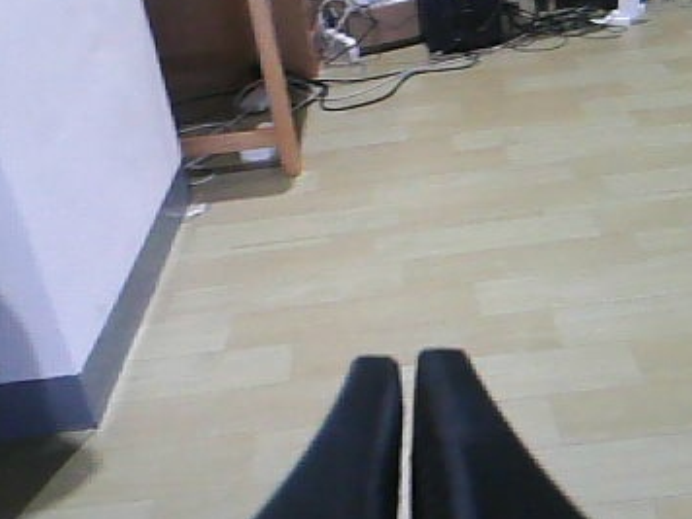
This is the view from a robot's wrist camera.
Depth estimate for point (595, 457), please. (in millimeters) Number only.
1412
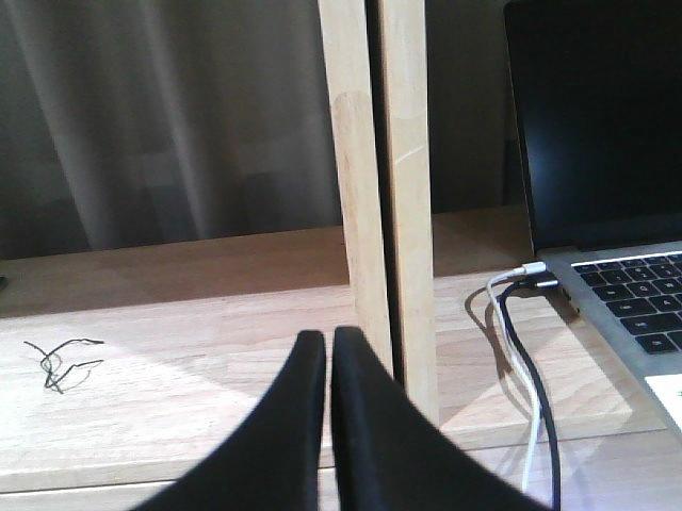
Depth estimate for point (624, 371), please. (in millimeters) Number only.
334
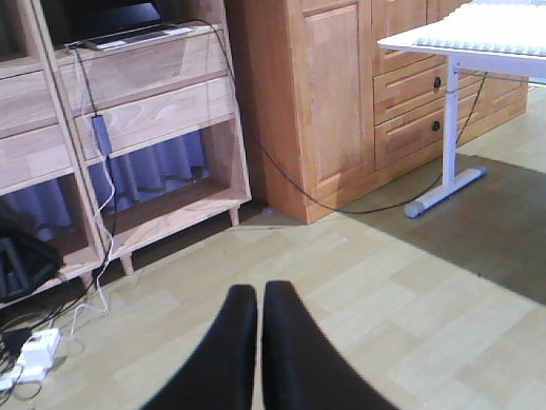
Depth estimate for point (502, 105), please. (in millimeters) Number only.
2652
